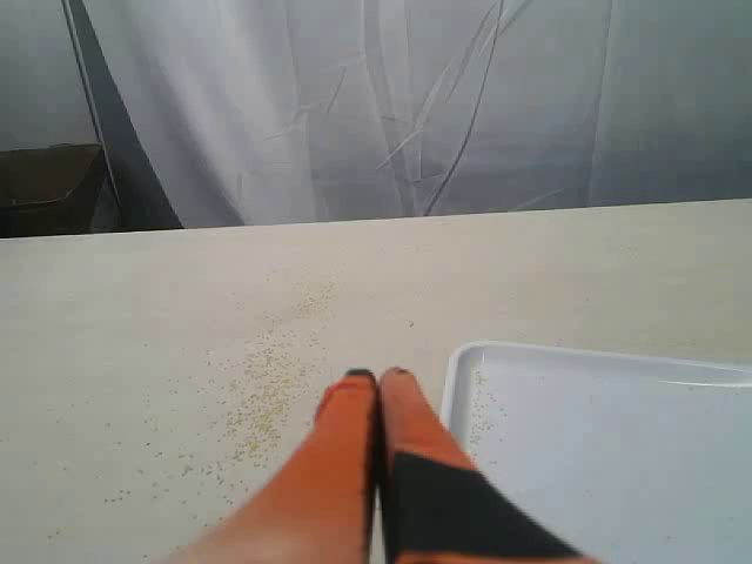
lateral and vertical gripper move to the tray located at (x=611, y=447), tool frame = Right 14.7 cm; down 16.9 cm.
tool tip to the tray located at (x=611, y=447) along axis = 20.0 cm.
